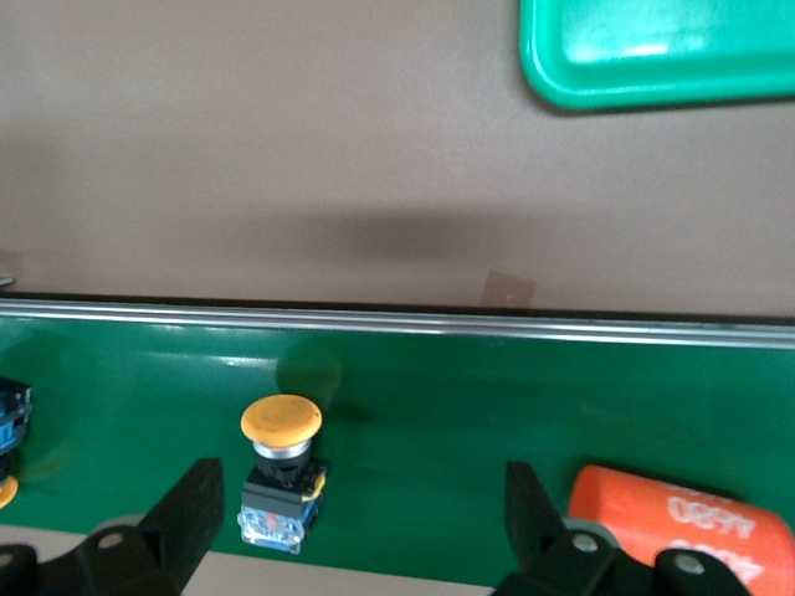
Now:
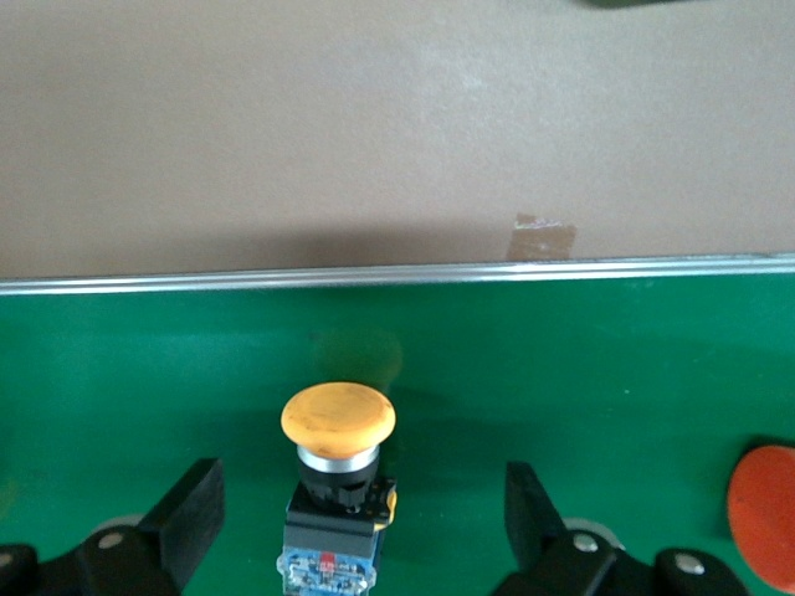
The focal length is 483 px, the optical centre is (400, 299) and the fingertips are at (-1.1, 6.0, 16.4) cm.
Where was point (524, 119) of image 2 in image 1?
[495, 199]
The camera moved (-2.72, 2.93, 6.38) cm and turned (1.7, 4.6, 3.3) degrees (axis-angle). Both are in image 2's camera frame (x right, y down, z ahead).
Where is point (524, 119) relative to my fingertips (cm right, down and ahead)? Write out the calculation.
Match in image 1: (495, 199)
Lens distortion: small
With the camera's turn undone = (495, 199) rotated by (-1.7, -4.6, -3.3) degrees = (449, 211)
Disparity in y = 211 − 119 = 92 px
Pixels from centre = 211 − 299 = -88 px
Depth = (focal length × move down − pixels from centre × move ahead) / disparity = (483 × 2.93 − (-88) × 6.38) / 92 = (1415.19 − (-561.44)) / 92 = 1976.63 / 92 = 21.5 cm
Right of the camera = (x − centre x) × depth / focal length = (524 − 400) × 21.5 / 483 = 5.5 cm
Down from the camera = (y − centre y) × depth / focal length = (119 − 299) × 21.5 / 483 = -8.0 cm
Offset = (right, down, depth) − fingertips = (5.5, -8.0, 21.5) − (-1.1, 6.0, 16.4) = (6.6, -14.0, 5.1) cm
Would the fingertips close on that exact spot? no
